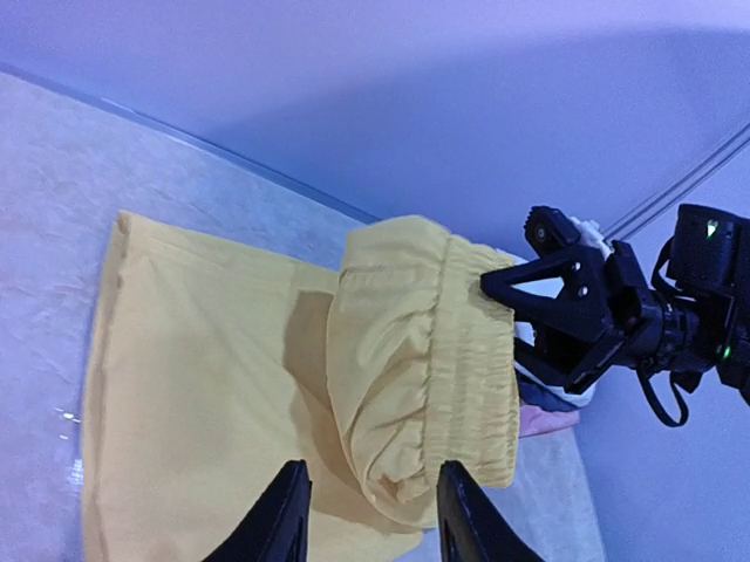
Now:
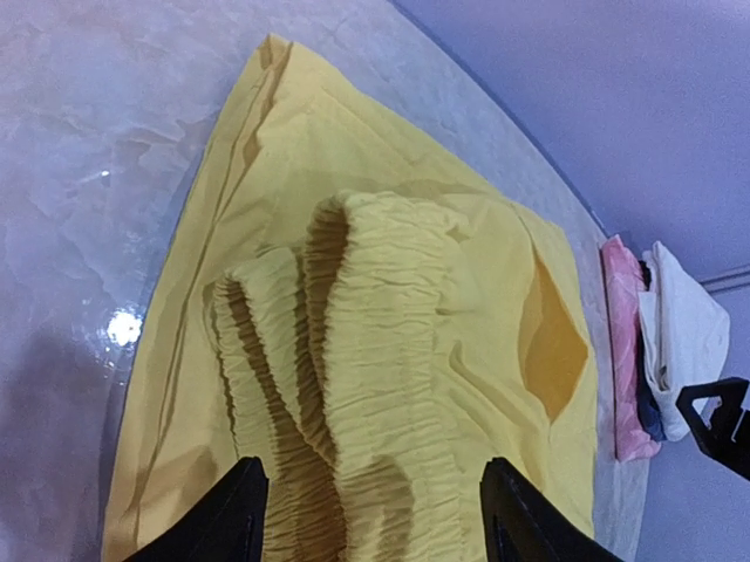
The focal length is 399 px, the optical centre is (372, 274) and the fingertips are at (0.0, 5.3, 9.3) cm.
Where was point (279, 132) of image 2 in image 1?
[133, 270]
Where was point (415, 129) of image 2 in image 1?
[224, 241]
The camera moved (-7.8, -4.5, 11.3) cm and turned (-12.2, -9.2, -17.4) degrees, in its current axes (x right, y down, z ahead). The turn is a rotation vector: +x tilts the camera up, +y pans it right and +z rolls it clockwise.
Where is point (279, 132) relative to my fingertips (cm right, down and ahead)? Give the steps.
Same point in image 1: (133, 270)
Lens distortion: too large to triangulate
Depth ≈ 16.6 cm
Right of the camera ≈ -4.1 cm
Down from the camera ≈ -6.3 cm
From the fingertips = (right, down, depth) - fingertips = (-4.1, -6.3, 16.6) - (0.0, 5.3, 9.3) = (-4.1, -11.6, 7.3) cm
If I closed now, would that point be between the fingertips? no
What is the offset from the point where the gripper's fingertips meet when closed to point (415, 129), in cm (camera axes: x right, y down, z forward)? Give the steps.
Same point in image 1: (224, 241)
Lens distortion: too large to triangulate
Depth ≈ 22.9 cm
Right of the camera ≈ 2.6 cm
Down from the camera ≈ -8.8 cm
From the fingertips = (right, down, depth) - fingertips = (2.6, -8.8, 22.9) - (0.0, 5.3, 9.3) = (2.6, -14.1, 13.6) cm
If I closed now, would that point be between the fingertips? no
